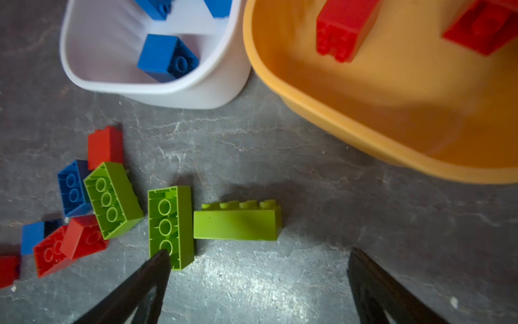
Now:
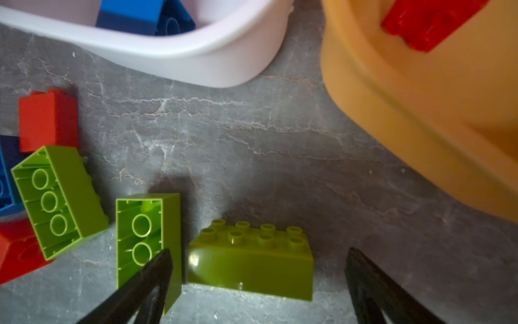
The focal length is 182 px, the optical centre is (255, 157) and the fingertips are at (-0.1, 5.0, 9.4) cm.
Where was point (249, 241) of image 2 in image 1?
[233, 205]
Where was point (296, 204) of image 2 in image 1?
[272, 183]
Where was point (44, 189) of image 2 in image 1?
[103, 191]
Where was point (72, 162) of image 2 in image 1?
[120, 172]
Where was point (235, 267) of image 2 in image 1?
[225, 223]
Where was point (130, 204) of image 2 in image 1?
[157, 194]
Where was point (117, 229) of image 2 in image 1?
[149, 214]
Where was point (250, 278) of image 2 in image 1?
[235, 229]
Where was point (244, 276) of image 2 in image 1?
[230, 228]
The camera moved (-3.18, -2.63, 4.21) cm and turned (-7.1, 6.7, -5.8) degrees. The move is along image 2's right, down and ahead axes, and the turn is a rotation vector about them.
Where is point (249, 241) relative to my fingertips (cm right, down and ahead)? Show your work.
In image 1: (233, 205)
Lens distortion: small
Corrected for the turn = (233, 205) rotated by (7.1, -6.7, 5.8) degrees = (208, 179)
Parallax in y = 179 - 241 = -62 px
Pixels from centre = 179 - 157 = 22 px
Depth = (focal length * move down - pixels from centre * move ahead) / parallax = (182 * (-2.63) - 22 * 4.21) / (-62) = (-478.66 - 92.62) / (-62) = -571.28 / (-62) = 9.2 cm
Right of the camera: about -0.3 cm
Down from the camera: about 4.0 cm
From the fingertips = (right, down, depth) - fingertips = (-0.3, 4.0, 9.2) - (-0.1, 5.0, 9.4) = (-0.2, -1.0, -0.2) cm
Between the fingers? maybe
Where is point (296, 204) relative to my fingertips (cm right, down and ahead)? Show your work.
In image 1: (272, 183)
Lens distortion: small
Corrected for the turn = (272, 183) rotated by (7.1, -6.7, 5.8) degrees = (249, 161)
Parallax in x = 249 - 296 = -47 px
Pixels from centre = 249 - 255 = -6 px
Depth = (focal length * move right - pixels from centre * move ahead) / parallax = (182 * (-3.18) - (-6) * 4.21) / (-47) = (-578.76 - (-25.26)) / (-47) = -553.5 / (-47) = 11.8 cm
Right of the camera: about 2.6 cm
Down from the camera: about 2.8 cm
From the fingertips = (right, down, depth) - fingertips = (2.6, 2.8, 11.8) - (-0.1, 5.0, 9.4) = (2.7, -2.2, 2.4) cm
Between the fingers? no
